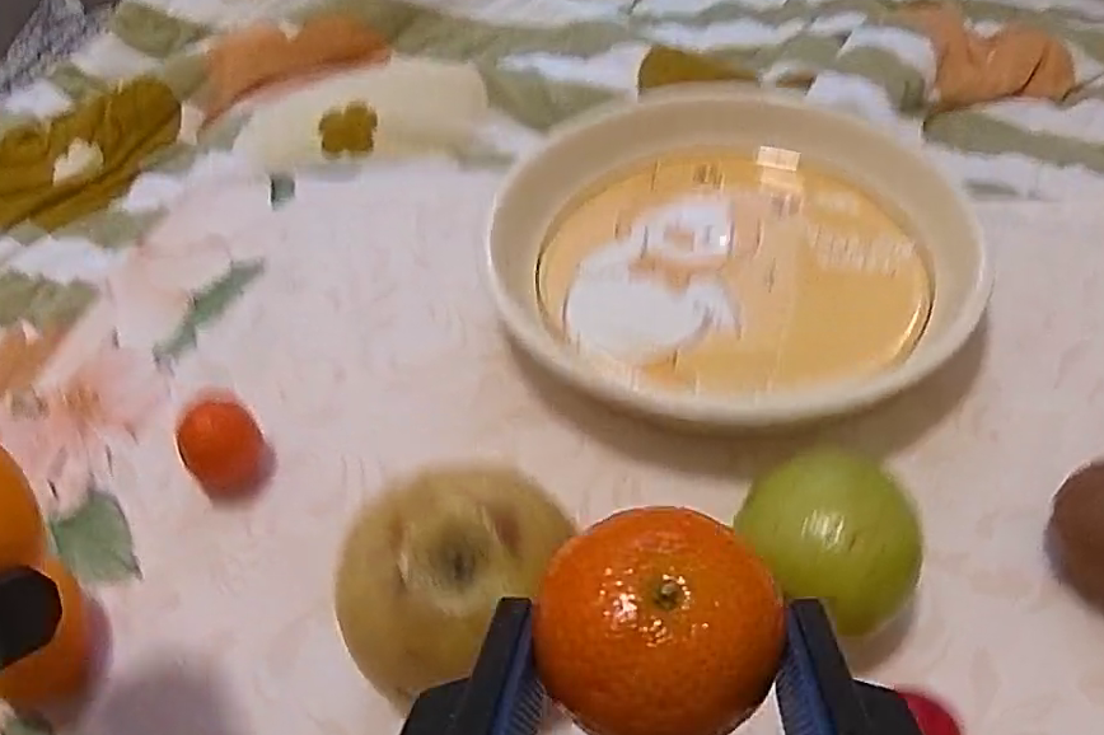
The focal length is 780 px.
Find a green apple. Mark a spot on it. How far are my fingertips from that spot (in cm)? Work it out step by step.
Where the fingertips would meet: at (661, 642), depth ≈ 12.9 cm
Green apple: at (840, 539), depth ≈ 19.4 cm
Forward = object depth − fingertip depth = 19.4 − 12.9 = 6.5 cm
Right of the fingertips ≈ 4.6 cm
Down from the fingertips ≈ -0.8 cm
Straight-line distance = √(forward² + right² + down²) = √(6.5² + 4.6² + (-0.8)²) = 8.0 cm
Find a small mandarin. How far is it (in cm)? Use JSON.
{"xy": [659, 626], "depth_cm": 10.3}
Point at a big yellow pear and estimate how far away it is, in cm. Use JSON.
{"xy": [436, 595], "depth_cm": 17.9}
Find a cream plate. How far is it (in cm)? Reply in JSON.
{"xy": [960, 309], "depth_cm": 26.4}
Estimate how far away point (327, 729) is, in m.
0.212
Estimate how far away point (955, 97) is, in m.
0.748
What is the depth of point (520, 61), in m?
0.778
